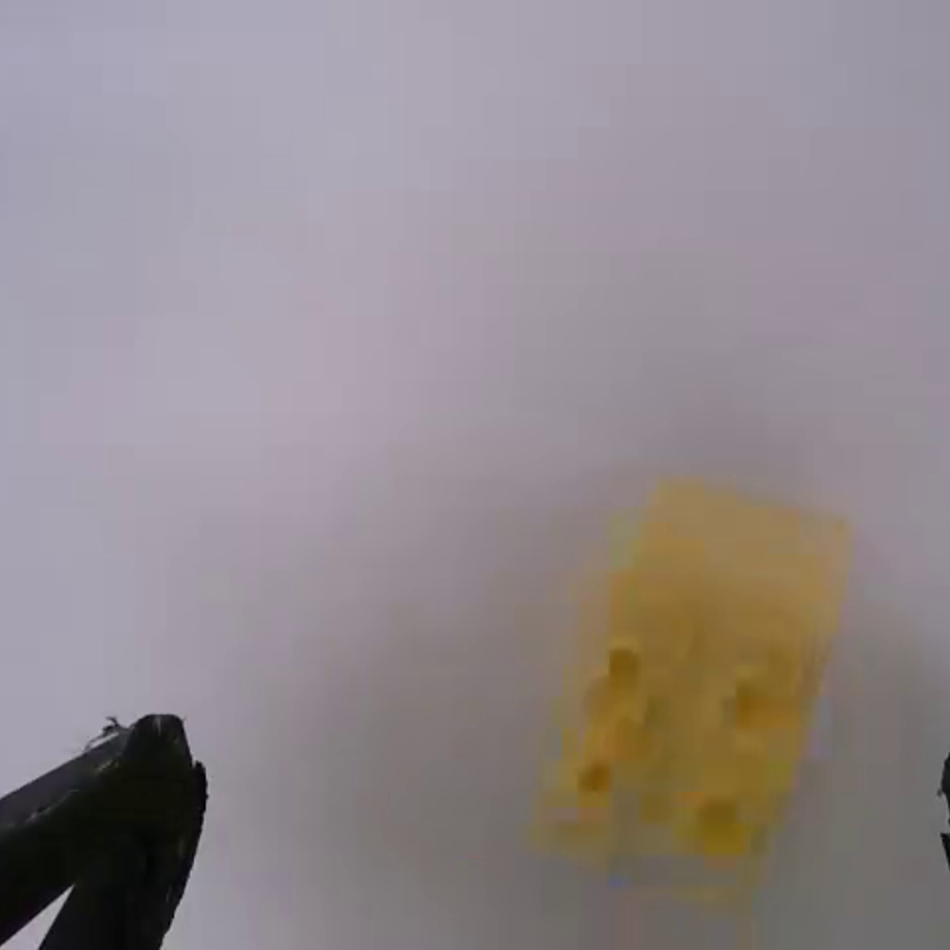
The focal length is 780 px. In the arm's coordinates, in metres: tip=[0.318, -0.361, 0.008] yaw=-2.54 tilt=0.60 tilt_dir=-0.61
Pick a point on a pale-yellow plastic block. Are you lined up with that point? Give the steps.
Pale-yellow plastic block: at (711, 624)
Where the gripper would land if lowered straight down: (619, 705)
Offset right in the picture ≈ 0.015 m
Offset up in the picture ≈ 0.014 m
Picture right, in the arm's axes = (cos(yaw), sin(yaw)) = (cos(-2.54), sin(-2.54)) = (-0.824, -0.566)
Picture up, in the arm's axes = (-sin(yaw), cos(yaw)) = (0.566, -0.824)
Move = offset right * picture right + offset up * picture up = 0.015 * (-0.824, -0.566) + 0.014 * (0.566, -0.824) = (-0.004, -0.020) m
Target = tip + move = (0.318, -0.361) + (-0.004, -0.020) = (0.314, -0.381) m
Distance to move = sqrt((-0.004)^2 + (-0.020)^2) = 0.02040 m
Lined up (within 0.02 m)? 0.02040 >= 0.02, so no
